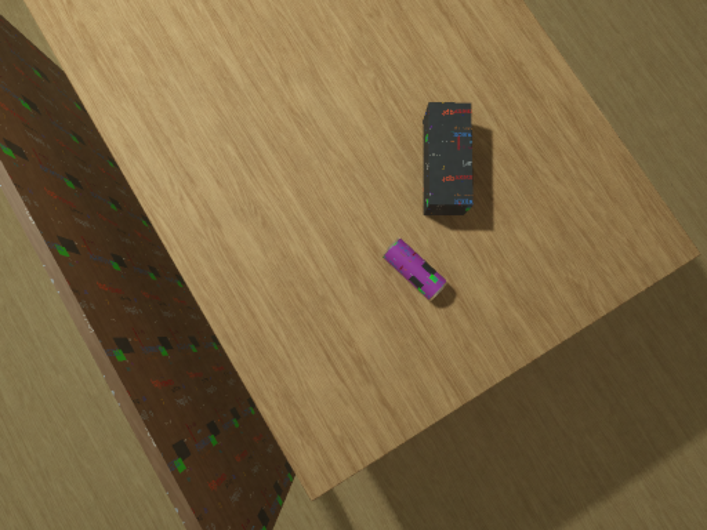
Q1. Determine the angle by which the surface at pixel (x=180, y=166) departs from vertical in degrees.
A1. 90 deg

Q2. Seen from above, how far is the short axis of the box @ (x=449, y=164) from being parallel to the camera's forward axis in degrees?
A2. 89 deg

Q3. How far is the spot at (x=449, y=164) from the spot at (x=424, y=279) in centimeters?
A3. 22.7 cm

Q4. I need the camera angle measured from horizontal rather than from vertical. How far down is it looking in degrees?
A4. 83 deg

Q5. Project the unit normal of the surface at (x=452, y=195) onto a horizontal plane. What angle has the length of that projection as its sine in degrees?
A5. 0 deg

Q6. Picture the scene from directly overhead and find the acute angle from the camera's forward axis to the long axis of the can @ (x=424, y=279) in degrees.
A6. 45 deg

